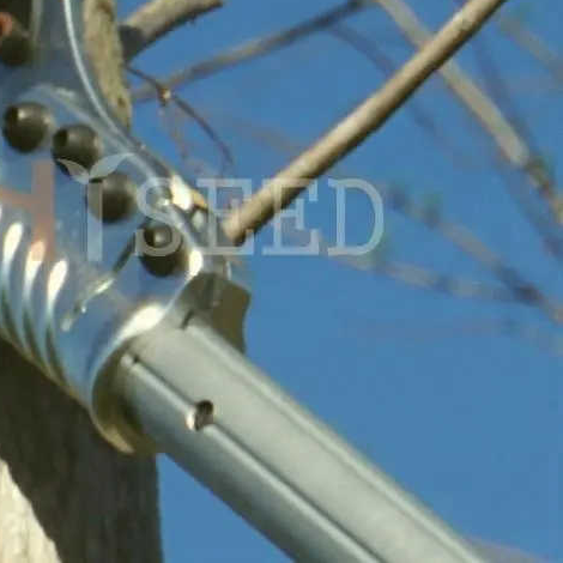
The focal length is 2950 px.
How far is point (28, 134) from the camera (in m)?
0.697
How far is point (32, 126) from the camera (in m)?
0.697
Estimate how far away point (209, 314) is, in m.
0.673
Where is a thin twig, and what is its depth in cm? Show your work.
Location: (252, 49)
Edges: (132, 97), (362, 4)
Size in the image = √((362 - 132)² + (97 - 4)²) = 248 px
Real size ≈ 8.2 cm
Distance from the camera = focal length · real size / size in the image = 2950 · 8.2 / 248 = 97.5 cm
